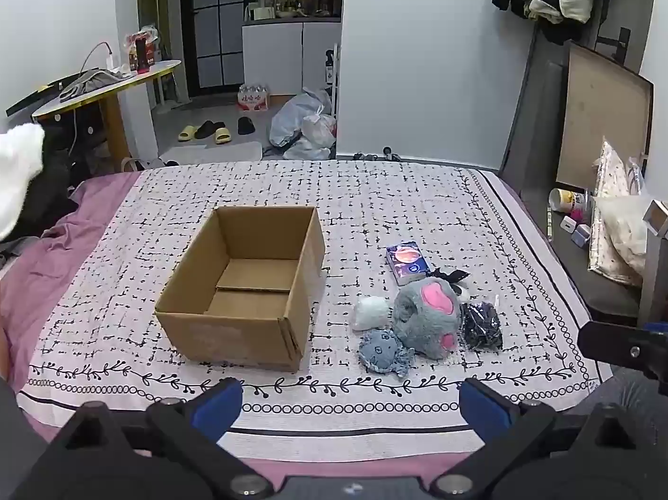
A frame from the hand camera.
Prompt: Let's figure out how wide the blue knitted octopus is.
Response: roughly 0.071 meters

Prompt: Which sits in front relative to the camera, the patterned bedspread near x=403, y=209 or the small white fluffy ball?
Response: the small white fluffy ball

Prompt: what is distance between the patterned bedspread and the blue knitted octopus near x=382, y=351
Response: roughly 0.368 meters

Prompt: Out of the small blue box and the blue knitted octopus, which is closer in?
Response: the blue knitted octopus

